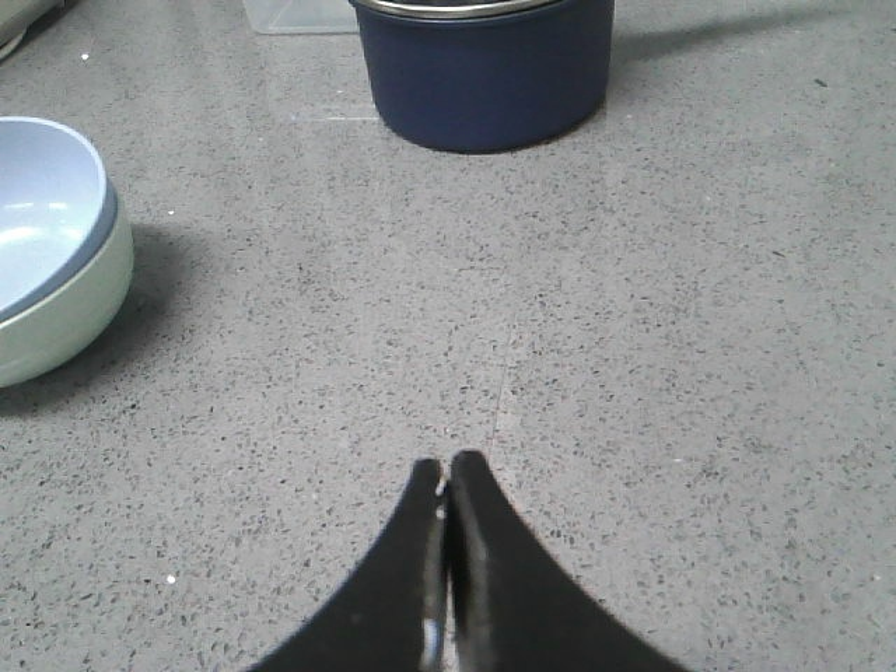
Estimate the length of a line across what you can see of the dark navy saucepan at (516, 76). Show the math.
Actual size ≈ 14.7 cm
Edges: (370, 76), (606, 76)
Apparent size = 606 − 370 = 236 px
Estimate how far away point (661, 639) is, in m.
0.224
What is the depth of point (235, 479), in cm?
28.2
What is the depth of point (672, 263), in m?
0.343
